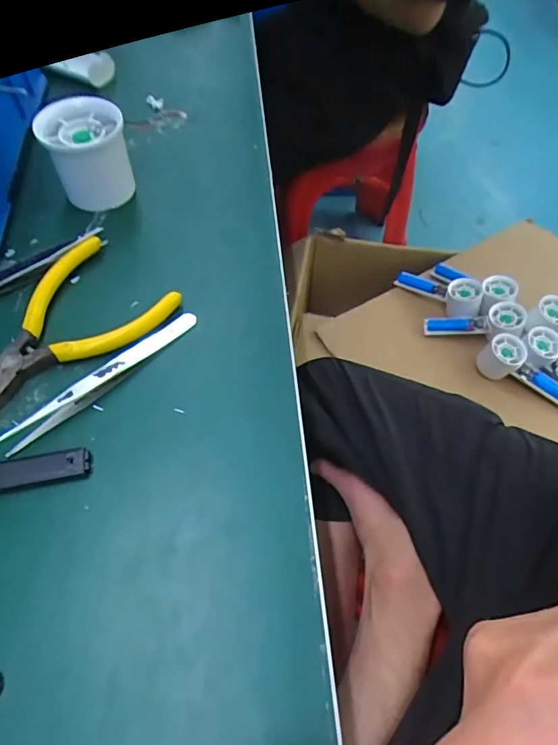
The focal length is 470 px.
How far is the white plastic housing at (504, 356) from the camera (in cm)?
77.9
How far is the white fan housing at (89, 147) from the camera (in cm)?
33.1
